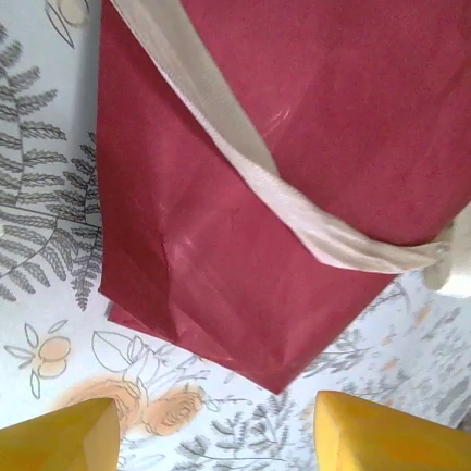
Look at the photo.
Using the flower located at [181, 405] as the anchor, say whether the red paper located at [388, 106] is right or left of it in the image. right
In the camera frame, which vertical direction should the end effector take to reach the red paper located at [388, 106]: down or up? up
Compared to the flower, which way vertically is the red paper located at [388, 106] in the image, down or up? up
